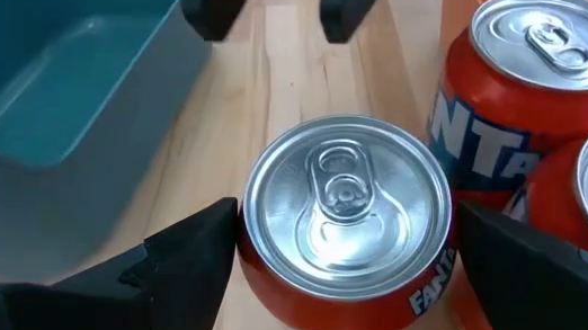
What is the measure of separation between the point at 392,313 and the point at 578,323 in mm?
38

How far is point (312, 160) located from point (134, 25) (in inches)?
12.13

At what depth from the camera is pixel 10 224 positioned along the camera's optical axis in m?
0.180

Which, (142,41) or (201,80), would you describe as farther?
(142,41)

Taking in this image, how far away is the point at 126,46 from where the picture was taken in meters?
0.319

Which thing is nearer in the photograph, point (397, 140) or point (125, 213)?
point (397, 140)

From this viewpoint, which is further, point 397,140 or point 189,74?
point 189,74

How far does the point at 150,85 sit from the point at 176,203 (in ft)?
0.268

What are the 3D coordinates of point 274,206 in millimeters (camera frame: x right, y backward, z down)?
(-5, -93, 10)

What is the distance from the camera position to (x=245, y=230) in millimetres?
93

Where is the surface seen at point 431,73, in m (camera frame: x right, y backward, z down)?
(0.101, -0.260, -0.067)

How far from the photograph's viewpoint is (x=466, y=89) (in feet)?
0.393

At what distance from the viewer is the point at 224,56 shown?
0.292 m

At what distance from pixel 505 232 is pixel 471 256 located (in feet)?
0.054

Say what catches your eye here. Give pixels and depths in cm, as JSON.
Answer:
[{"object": "orange Fanta can", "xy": [346, 219], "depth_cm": 9.0}]

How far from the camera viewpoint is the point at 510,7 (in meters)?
0.121

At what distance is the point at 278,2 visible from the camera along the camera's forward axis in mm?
324

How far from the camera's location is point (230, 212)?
0.324 feet
